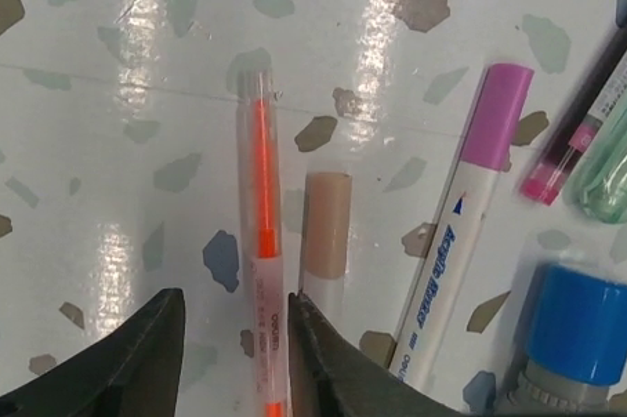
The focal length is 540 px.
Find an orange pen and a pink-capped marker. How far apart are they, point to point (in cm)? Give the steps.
Orange pen: at (257, 93), depth ≈ 15.6 cm
Pink-capped marker: at (493, 123), depth ≈ 15.7 cm
Gap across the image ≈ 7.0 cm
Depth gap = 15.7 − 15.6 = 0.1 cm
Distance = √(gap across the image² + depth gap²) = √(7.0² + 0.1²) = 7.0 cm
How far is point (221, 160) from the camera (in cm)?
16.0
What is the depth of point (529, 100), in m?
0.16
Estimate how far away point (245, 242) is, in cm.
16.7
